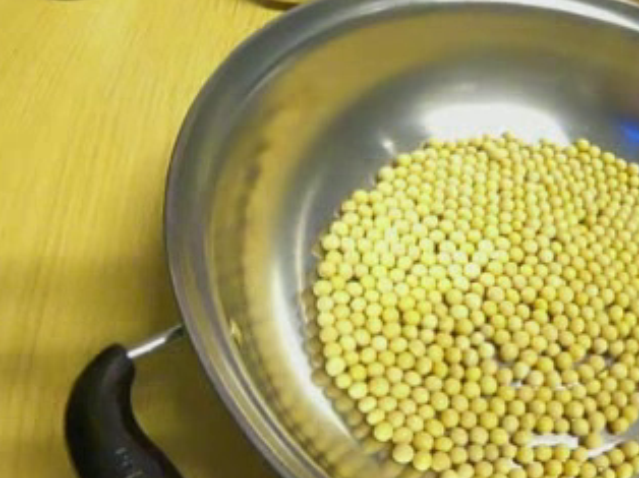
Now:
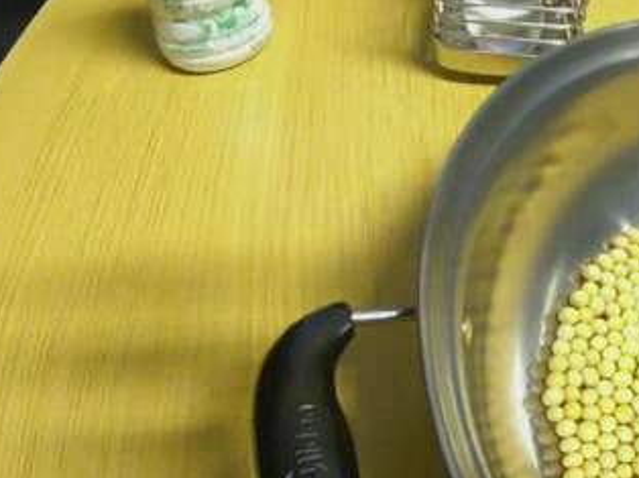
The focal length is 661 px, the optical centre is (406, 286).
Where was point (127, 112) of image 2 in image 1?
[2, 29]
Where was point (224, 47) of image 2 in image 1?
out of view
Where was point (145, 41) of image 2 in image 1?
out of view
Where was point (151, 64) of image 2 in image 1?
out of view
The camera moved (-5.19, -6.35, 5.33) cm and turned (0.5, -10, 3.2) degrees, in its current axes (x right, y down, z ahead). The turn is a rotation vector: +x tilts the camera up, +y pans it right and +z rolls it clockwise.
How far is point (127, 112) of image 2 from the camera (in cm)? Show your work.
Match in image 1: (2, 29)
Lens distortion: too large to triangulate
Depth ≈ 30.3 cm
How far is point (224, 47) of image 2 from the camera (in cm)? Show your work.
Match in image 1: out of view, so can't triangulate
Depth ≈ 30.7 cm
